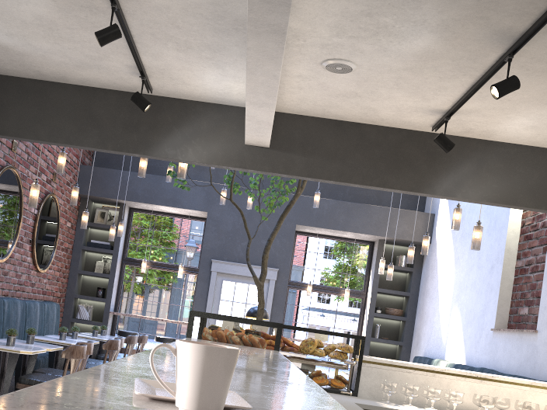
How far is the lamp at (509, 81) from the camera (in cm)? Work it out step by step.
Edges: (512, 58), (491, 93)
Physical size: about 23.0 cm
Apparent size = sqrt((512 - 491)^2 + (93 - 58)^2) = 41 px
Focal length: about 690 px
Depth = focal length * physical size / apparent size = 690 * 23.0 / 41 = 387.1 cm
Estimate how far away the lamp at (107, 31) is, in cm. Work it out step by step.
Edges: (112, 5), (121, 38)
Physical size: about 19.3 cm
Apparent size = sqrt((121 - 112)^2 + (38 - 5)^2) = 34 px
Depth = focal length * physical size / apparent size = 690 * 19.3 / 34 = 391.7 cm
